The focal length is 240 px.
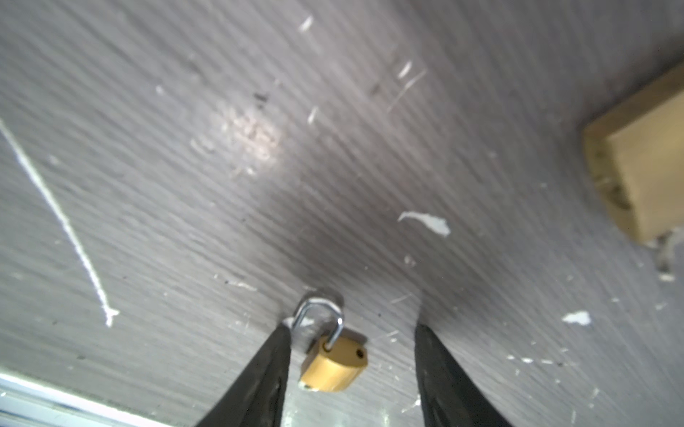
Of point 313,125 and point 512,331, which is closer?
point 313,125

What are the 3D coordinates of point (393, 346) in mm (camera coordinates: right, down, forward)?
(21, 51, 101)

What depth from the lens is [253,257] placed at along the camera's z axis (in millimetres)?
78

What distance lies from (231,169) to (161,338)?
0.271ft

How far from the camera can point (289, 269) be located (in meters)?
0.080

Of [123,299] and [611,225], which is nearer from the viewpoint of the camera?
[611,225]

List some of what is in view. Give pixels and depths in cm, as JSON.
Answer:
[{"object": "dark table", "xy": [257, 185], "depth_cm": 6.5}, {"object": "small brass padlock", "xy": [334, 362], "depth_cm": 9.1}]

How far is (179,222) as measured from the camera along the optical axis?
7.2cm

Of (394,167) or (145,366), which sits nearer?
(394,167)

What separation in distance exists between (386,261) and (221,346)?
3.11 inches

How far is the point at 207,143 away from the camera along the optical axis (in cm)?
5.9

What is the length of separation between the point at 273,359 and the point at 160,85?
0.077 m

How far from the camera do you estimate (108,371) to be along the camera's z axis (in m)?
0.115

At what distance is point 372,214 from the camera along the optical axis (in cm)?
6.8

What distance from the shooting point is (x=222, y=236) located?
74mm

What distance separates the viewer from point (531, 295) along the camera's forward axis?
0.083 m

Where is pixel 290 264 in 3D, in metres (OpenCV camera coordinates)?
(-0.016, 0.015, 0.079)
